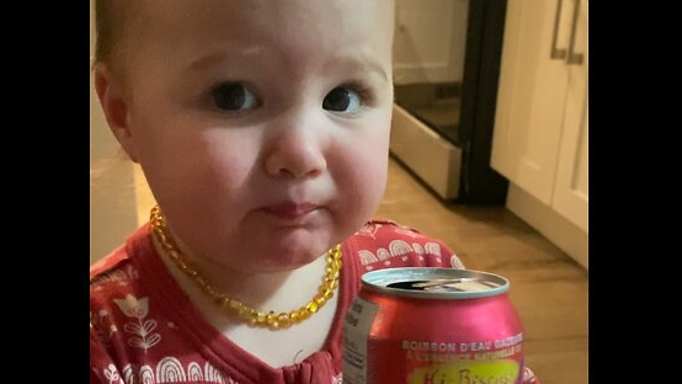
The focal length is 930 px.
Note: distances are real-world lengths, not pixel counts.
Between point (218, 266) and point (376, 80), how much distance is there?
0.17 metres

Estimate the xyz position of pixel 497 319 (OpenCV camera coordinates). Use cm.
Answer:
(7, 6, 44)

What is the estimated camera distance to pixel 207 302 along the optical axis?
0.61m

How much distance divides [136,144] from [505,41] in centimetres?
159

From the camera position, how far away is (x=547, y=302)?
4.38ft

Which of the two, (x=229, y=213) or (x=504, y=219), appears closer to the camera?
(x=229, y=213)

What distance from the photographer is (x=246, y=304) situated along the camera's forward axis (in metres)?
0.62

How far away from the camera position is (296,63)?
1.68 ft

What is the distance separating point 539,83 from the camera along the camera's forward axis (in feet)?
6.62

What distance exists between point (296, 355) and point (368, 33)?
22 cm

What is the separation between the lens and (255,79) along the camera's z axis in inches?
20.3

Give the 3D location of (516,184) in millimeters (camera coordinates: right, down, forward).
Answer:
(391, -17, 2092)

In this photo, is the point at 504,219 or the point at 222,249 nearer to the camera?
the point at 222,249

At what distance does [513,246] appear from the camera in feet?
5.70

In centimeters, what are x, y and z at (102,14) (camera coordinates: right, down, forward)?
(-15, -11, 59)

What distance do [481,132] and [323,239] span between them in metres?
1.57

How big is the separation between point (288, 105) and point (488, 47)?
62.9 inches

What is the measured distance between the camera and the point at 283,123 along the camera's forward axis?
52cm

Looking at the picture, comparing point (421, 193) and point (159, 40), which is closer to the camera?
point (159, 40)

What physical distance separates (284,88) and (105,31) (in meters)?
0.15

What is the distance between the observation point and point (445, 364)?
422 millimetres
